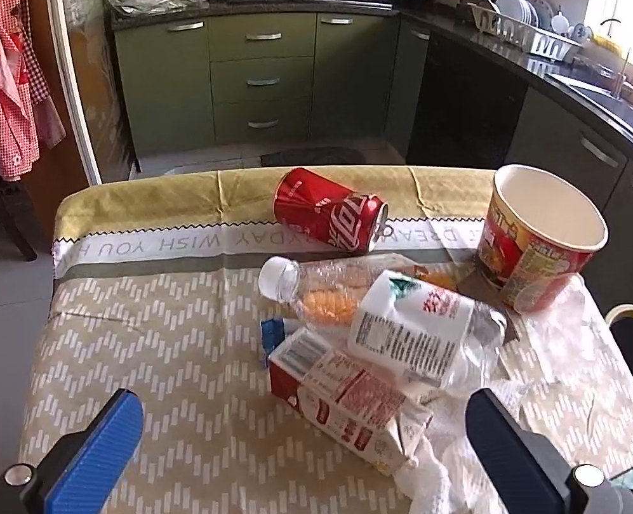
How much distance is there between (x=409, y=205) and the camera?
1.553 ft

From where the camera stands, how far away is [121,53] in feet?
4.449

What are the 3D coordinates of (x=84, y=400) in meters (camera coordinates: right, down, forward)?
(-0.192, 0.116, 0.266)

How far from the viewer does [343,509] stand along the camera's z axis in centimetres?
22.7

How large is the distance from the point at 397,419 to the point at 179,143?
181.0 centimetres

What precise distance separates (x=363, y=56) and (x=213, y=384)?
1.742 m

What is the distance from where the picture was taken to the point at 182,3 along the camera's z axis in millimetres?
1370

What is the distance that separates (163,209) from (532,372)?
0.434 metres

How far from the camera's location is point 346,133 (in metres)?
1.963

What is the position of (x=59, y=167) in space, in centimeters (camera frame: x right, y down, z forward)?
(-86.0, -31.9, 109.4)

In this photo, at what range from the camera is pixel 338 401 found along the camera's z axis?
0.764ft

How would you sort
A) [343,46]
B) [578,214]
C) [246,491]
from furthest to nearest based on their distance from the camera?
[343,46], [578,214], [246,491]

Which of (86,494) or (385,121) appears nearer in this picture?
(86,494)

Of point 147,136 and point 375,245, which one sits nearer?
point 375,245

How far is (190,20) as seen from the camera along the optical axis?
1.358m

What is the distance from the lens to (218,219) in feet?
1.434

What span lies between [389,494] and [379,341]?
0.117 meters

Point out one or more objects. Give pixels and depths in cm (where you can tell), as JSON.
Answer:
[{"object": "clear water bottle", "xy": [425, 336]}, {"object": "red-and-white carton", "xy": [348, 400], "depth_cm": 23.3}, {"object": "cloth-covered table", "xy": [192, 415], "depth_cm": 27.1}, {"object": "red cola can", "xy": [329, 209], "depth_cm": 37.5}, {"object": "noodle cup", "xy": [539, 238], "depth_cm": 29.6}]
